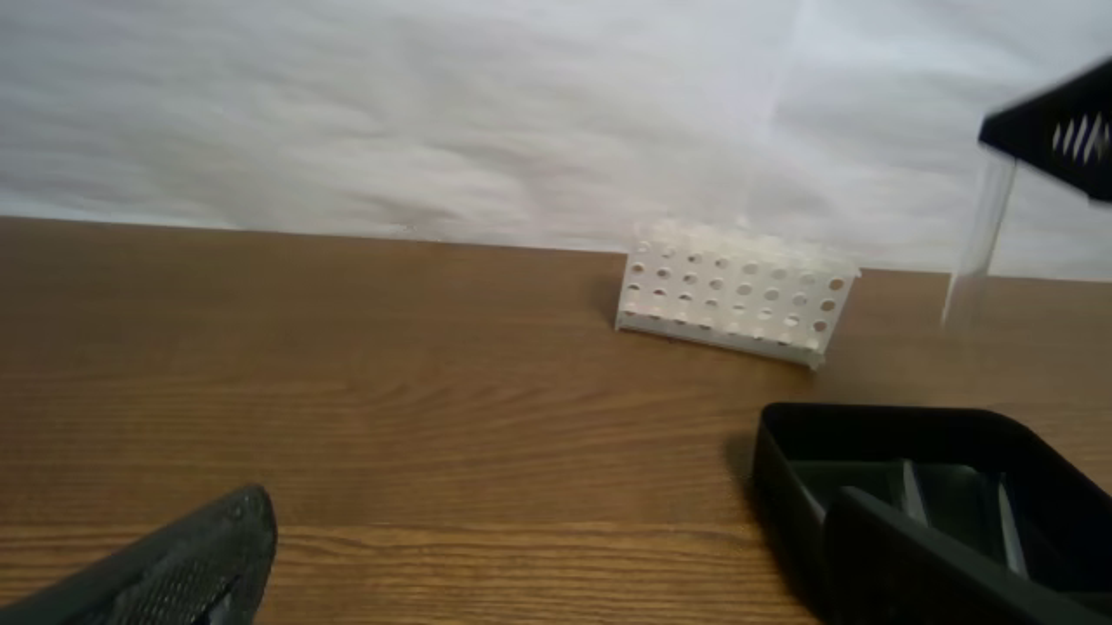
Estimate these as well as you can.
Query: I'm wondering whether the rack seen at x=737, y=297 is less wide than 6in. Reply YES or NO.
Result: YES
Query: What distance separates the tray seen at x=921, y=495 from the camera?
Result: 13.9in
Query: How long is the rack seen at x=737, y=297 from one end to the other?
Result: 7.2in
